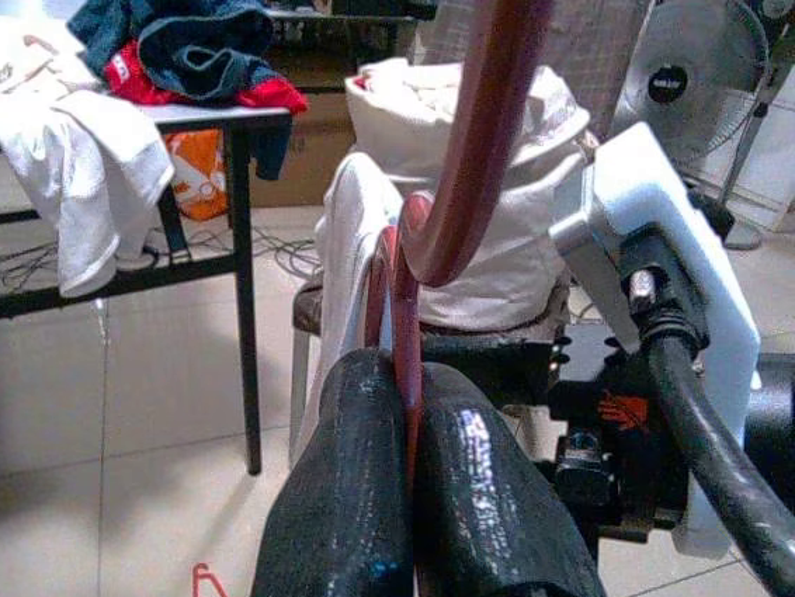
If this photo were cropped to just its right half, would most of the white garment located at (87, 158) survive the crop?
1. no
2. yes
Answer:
1.
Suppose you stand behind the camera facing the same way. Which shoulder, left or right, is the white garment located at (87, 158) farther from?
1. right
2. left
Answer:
1.
